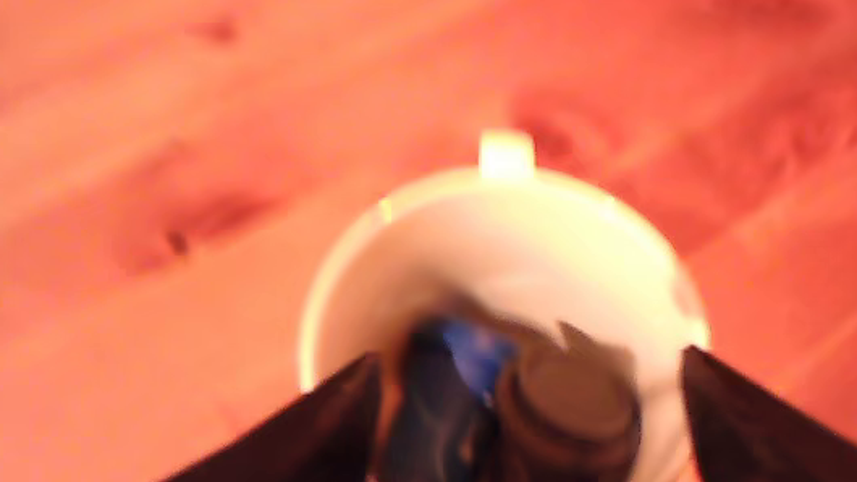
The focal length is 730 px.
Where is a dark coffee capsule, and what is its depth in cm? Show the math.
Position in the image: (568, 410)
Endpoints: (500, 440), (635, 449)
Span in pixels = sqrt((635 - 500)^2 + (449 - 440)^2) = 135 px
Real span: about 3.3 cm
Depth = focal length * real span / span in pixels = 730 * 3.3 / 135 = 17.8 cm
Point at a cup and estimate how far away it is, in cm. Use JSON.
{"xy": [539, 245], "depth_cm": 18.1}
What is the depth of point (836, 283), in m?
0.25
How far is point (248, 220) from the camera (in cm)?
25.3
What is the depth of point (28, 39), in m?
0.29
